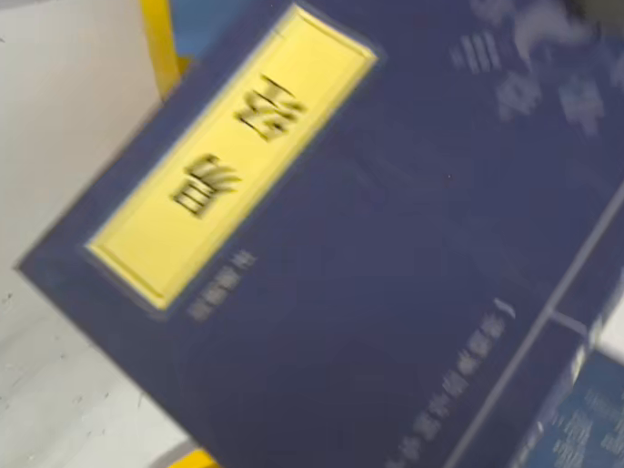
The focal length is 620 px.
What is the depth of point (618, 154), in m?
0.155
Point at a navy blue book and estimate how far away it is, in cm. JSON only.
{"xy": [351, 249], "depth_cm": 15.4}
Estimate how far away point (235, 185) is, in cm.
16.5
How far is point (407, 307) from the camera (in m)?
0.146
